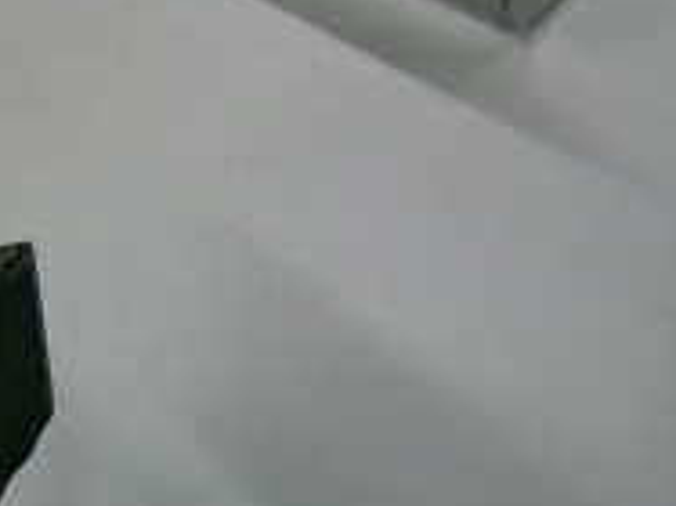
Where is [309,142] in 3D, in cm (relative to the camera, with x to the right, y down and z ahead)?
(-0.5, -2.0, 14.1)

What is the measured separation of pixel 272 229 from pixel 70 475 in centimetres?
4.9

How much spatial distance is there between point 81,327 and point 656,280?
0.092 metres

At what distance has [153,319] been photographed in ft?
0.425

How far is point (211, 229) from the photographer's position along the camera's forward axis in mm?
136

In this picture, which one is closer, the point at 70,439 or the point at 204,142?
the point at 70,439

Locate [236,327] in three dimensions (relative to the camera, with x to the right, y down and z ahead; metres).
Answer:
(-0.016, 0.012, 0.126)

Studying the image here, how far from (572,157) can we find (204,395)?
0.233 feet

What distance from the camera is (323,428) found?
116mm

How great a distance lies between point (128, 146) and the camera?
148 mm

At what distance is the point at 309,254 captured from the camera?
5.13 inches

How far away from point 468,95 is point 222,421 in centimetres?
7.0

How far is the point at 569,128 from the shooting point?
5.23 inches

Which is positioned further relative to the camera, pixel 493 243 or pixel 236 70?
pixel 236 70

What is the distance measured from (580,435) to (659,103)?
0.060 meters

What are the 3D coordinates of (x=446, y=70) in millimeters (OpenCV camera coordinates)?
(20, -34, 144)

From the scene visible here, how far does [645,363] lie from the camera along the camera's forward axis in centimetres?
11.2

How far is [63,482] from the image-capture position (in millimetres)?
119

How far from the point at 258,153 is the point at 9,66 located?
63mm

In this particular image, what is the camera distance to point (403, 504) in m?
0.109

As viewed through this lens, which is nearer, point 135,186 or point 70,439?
point 70,439
